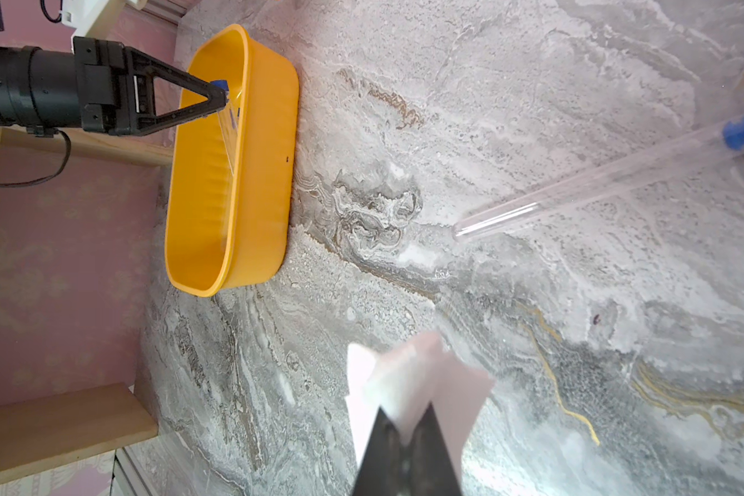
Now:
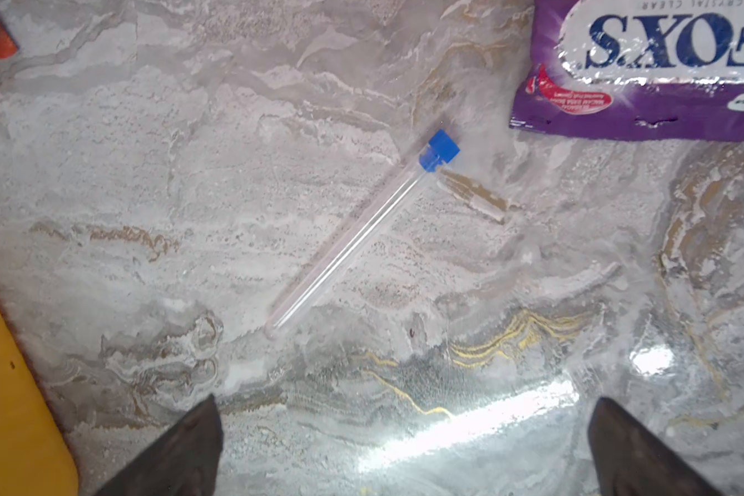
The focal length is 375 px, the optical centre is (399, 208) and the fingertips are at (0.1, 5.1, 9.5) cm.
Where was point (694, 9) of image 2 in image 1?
out of view
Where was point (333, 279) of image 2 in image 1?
[538, 217]
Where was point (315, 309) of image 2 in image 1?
[505, 236]
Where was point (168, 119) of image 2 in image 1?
[468, 13]
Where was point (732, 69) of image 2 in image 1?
out of view
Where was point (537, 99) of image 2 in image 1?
out of view
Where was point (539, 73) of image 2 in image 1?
out of view
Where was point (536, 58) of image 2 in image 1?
out of view
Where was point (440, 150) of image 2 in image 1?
out of view
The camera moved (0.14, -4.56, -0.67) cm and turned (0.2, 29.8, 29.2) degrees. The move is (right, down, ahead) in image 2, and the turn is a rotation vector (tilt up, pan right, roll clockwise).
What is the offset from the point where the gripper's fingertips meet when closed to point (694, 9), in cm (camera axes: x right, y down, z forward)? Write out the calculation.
Match in image 1: out of view, so can't triangulate
Depth ≈ 15.2 cm
Right of the camera ≈ 12.0 cm
Down from the camera ≈ -7.5 cm
From the fingertips = (right, down, depth) − fingertips = (12.0, -7.5, 15.2) − (0.1, 5.1, 9.5) = (11.9, -12.6, 5.7) cm
If I closed now, would that point be between the fingertips? no
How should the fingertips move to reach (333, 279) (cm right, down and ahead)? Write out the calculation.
Match in image 1: (538, 217)
Lens distortion: small
With the camera's turn undone = (538, 217) rotated by (-0.2, -29.8, -29.2) degrees = (332, 200)
Disparity in y = 200 − 279 = -79 px
Pixels from centre = 200 − 208 = -8 px
Depth = (focal length × move down − pixels from centre × move ahead) ÷ disparity = (375 × (-4.56) − (-8) × (-0.67)) ÷ (-79) = (-1710 − 5.36) ÷ (-79) = -1715.36 ÷ (-79) = 21.7 cm
Right of the camera ≈ -3.8 cm
Down from the camera ≈ 3.9 cm
From the fingertips = (right, down, depth) − fingertips = (-3.8, 3.9, 21.7) − (0.1, 5.1, 9.5) = (-3.9, -1.2, 12.2) cm
If I closed now, would that point be between the fingertips? no
